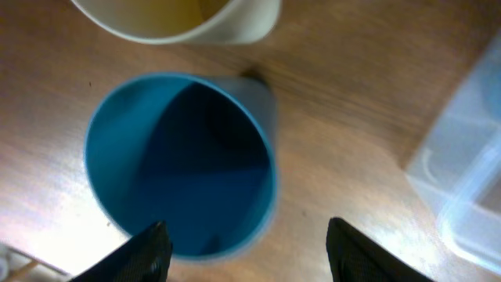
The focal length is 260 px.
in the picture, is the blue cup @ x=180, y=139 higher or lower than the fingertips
higher
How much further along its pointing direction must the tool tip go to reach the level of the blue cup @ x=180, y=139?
approx. 0.118 meters
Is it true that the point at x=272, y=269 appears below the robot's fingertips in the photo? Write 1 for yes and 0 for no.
1
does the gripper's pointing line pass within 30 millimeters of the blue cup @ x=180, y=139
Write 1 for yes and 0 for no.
0
